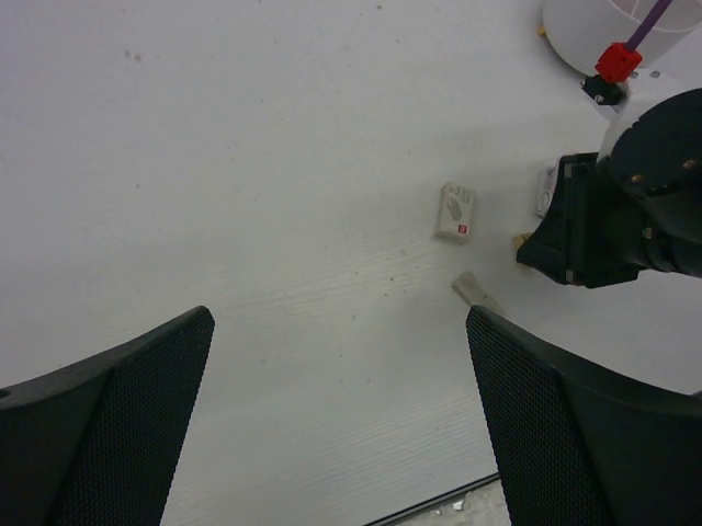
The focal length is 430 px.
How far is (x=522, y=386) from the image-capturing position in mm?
104

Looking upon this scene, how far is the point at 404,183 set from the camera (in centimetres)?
42.3

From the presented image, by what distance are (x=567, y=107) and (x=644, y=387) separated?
1.605ft

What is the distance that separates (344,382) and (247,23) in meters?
0.372

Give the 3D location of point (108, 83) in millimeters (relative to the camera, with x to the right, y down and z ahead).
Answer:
(-232, -170, 393)

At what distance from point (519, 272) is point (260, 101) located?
12.01 inches

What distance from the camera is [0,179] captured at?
0.354m

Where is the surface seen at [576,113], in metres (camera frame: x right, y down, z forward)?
(0.251, -0.176, 0.486)

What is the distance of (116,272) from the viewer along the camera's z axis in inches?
13.89

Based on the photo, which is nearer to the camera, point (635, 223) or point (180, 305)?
point (635, 223)

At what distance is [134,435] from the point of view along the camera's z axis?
9.9cm

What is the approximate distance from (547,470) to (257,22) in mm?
480

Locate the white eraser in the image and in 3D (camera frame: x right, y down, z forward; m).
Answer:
(455, 210), at (0.093, -0.053, 0.408)

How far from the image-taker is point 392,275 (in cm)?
39.6

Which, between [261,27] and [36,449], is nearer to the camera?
[36,449]

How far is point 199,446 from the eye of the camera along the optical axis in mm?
332

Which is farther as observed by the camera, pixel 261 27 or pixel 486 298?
pixel 261 27

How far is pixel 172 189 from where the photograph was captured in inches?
14.93
